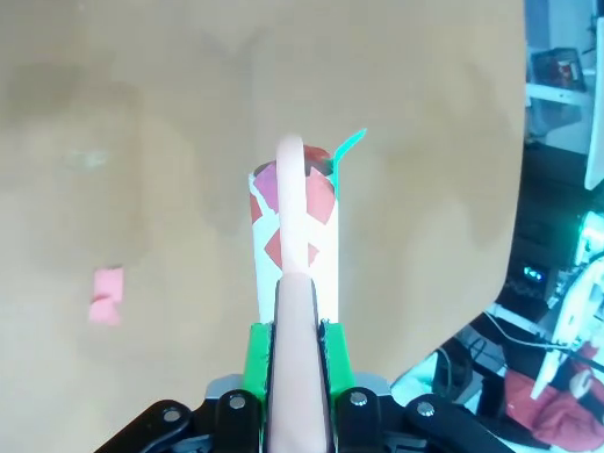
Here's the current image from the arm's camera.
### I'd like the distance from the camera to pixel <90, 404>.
Estimated at 11 in.

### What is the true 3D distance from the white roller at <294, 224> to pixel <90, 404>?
My estimate is 10 in.

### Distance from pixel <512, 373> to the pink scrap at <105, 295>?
84 in

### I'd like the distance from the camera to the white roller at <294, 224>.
Its depth is about 6 in.

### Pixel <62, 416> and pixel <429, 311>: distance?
18 in

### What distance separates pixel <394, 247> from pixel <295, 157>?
Approximately 13 in.

